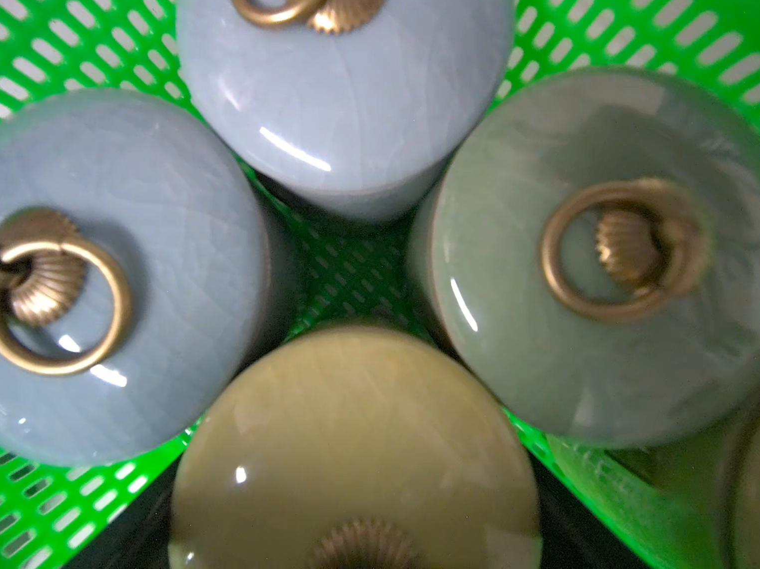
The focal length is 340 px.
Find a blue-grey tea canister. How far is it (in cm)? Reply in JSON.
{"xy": [343, 73], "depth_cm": 7.0}
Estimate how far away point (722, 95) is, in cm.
9.2
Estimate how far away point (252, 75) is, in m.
0.07
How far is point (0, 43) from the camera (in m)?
0.09
